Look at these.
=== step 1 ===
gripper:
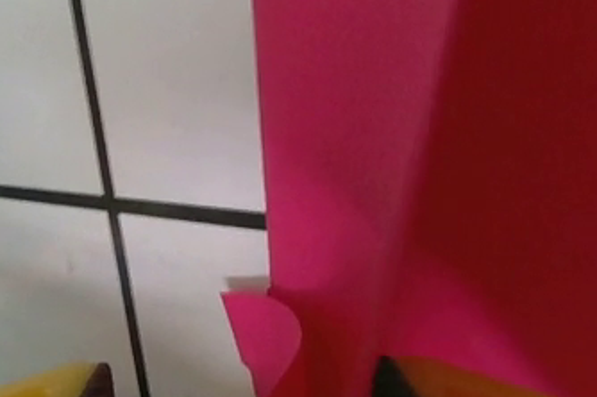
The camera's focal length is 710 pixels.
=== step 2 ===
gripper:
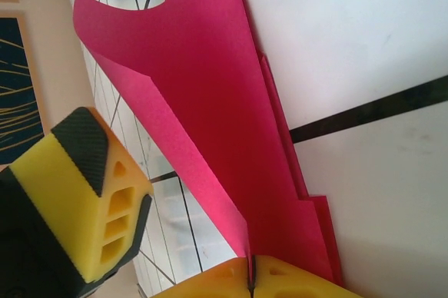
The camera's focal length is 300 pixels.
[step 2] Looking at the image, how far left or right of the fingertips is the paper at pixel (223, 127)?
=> 0.009 m left, approximately.
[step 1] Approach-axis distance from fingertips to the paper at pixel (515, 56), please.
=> Around 0.028 m forward.
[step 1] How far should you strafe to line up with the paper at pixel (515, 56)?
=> It's 0.039 m right.
